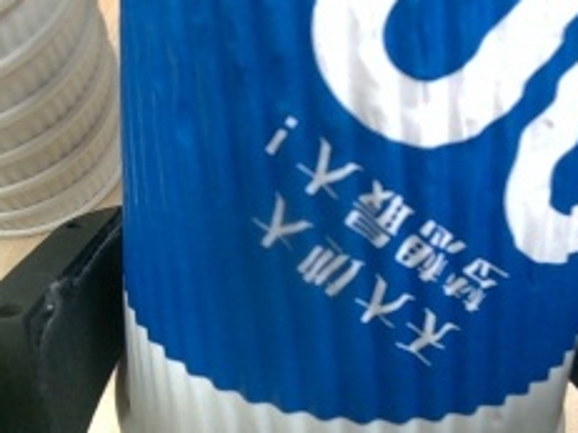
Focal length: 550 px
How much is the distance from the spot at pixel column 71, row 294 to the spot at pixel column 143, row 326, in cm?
Approx. 1.2 centimetres
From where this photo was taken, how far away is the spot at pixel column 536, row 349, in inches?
Approx. 2.5 inches
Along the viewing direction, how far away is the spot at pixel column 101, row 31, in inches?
Approx. 6.0 inches
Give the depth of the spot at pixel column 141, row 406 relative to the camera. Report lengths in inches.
Approx. 3.0 inches
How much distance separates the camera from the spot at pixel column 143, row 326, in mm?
Approx. 70 millimetres
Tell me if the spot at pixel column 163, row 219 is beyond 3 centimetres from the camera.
Yes
